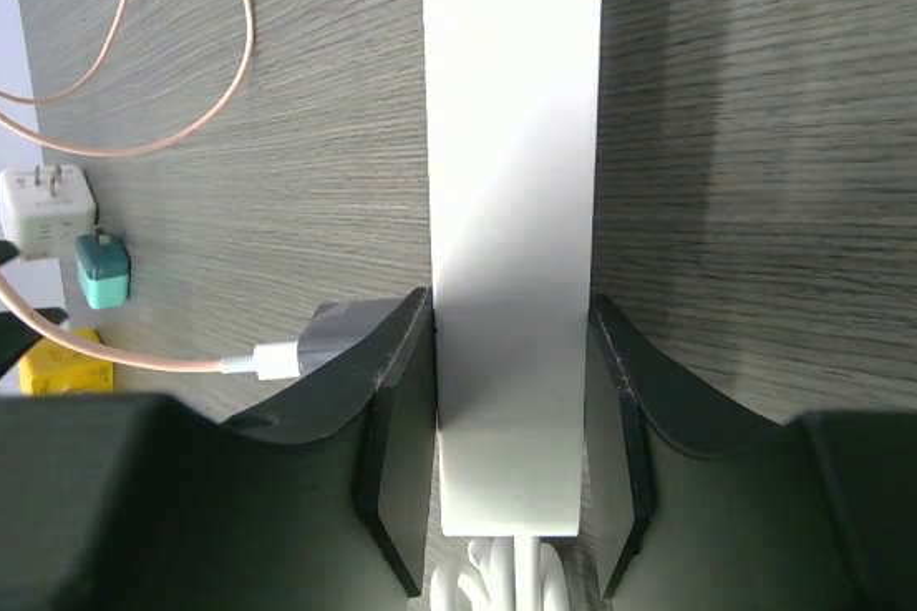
Give me the width of the teal plug seen at x=101, y=253, please. (Unit: inches) Digits only. -> 1.5
Tell me the distance between the white adapter cube seen at x=47, y=203 and the teal plug seen at x=101, y=253. (Unit: inches) Digits only. -> 3.1
how big is the teal plug seen at x=101, y=253 lengthwise
(Unit: inches) Digits only. -> 2.3
